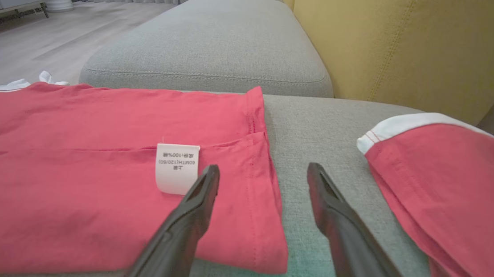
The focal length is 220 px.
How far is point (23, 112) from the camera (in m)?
0.199
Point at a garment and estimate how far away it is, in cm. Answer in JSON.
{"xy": [72, 207], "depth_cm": 12.0}
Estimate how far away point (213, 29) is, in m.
0.558
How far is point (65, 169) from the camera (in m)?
0.151
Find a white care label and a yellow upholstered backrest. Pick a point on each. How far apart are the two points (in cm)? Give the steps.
White care label: pixel (177, 156), depth: about 13.8 cm
Yellow upholstered backrest: pixel (426, 41), depth: about 35.5 cm
Gap across the image: about 38.0 cm
Depth gap = 35.5 - 13.8 = 21.7 cm
Total distance = sqrt(gap across the image^2 + depth gap^2) = sqrt(38.0^2 + 21.7^2) = 43.8 cm
